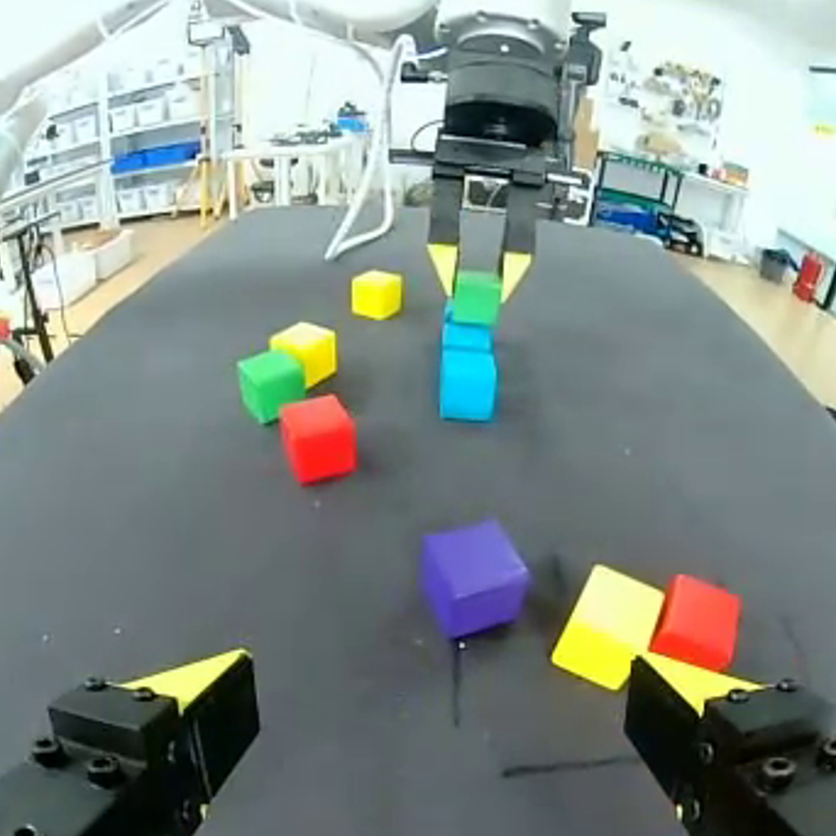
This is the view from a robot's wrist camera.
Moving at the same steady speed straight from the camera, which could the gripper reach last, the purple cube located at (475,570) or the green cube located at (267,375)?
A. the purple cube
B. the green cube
B
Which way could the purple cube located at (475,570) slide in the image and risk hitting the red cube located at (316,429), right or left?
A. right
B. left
B
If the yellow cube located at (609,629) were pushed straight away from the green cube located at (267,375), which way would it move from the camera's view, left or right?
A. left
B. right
B
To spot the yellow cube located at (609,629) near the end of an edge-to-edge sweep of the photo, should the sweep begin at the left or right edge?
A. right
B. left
B
